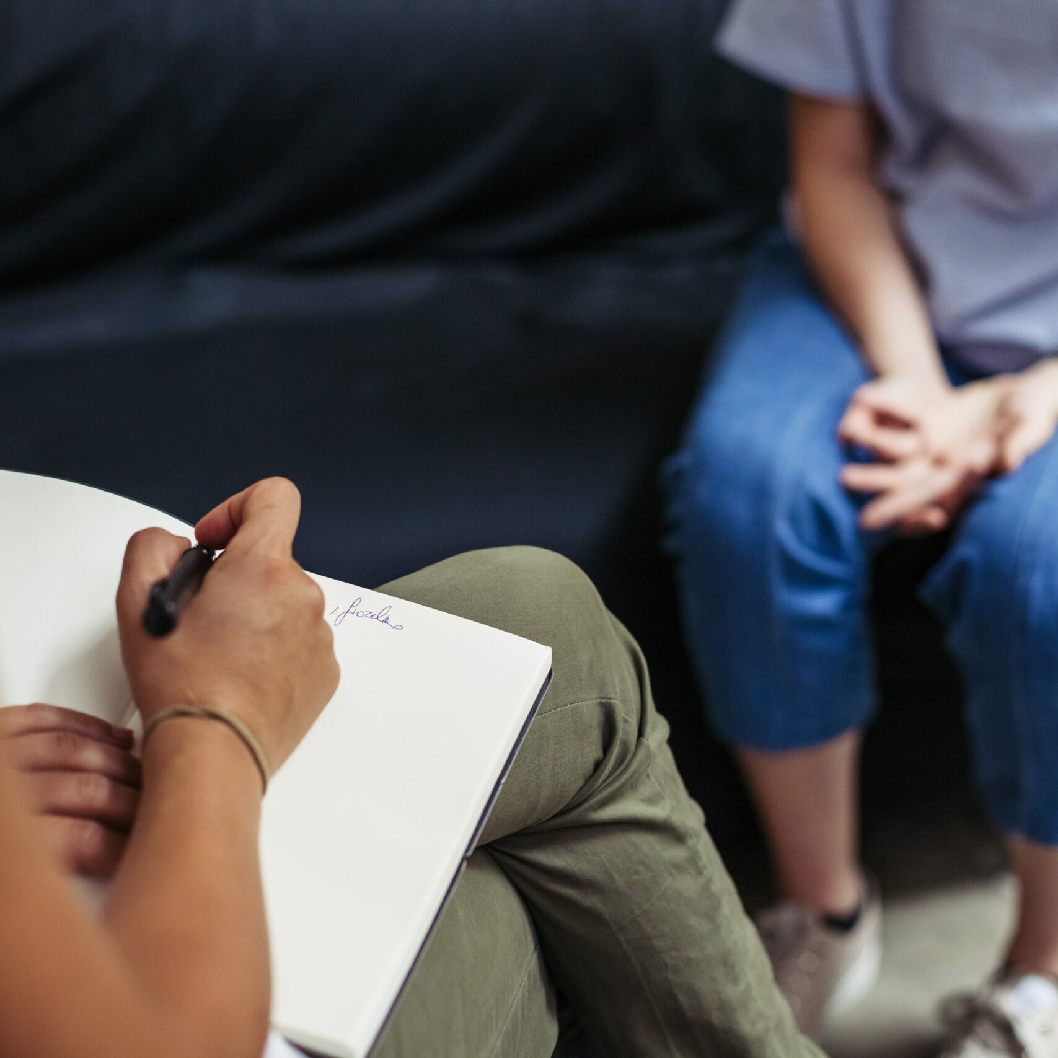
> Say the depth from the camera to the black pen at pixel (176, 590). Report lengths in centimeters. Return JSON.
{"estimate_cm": 72.8}
